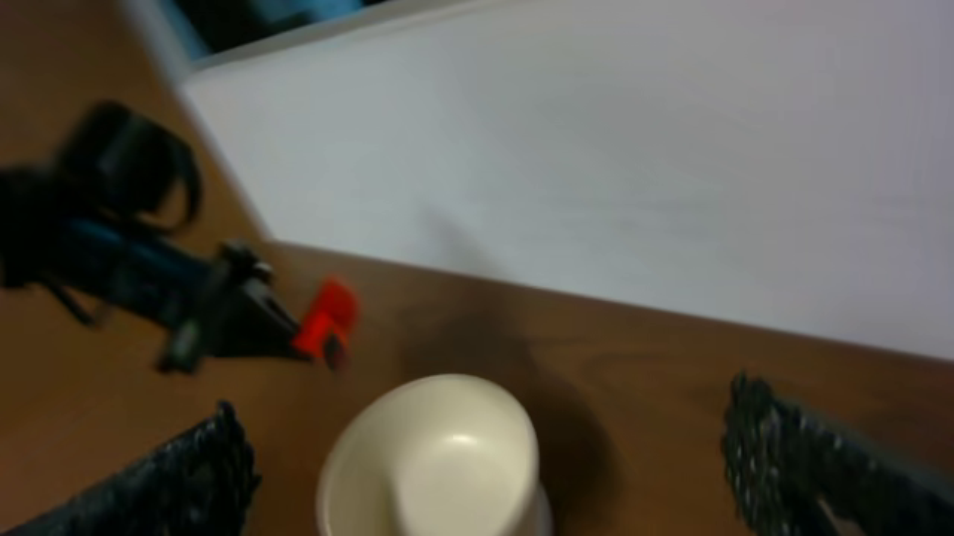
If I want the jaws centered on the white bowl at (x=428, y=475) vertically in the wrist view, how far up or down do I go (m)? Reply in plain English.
Roughly 0.273 metres down.
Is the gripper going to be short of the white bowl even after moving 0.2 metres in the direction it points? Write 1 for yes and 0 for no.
1
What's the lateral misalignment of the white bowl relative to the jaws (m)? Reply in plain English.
Something like 0.040 metres to the left.
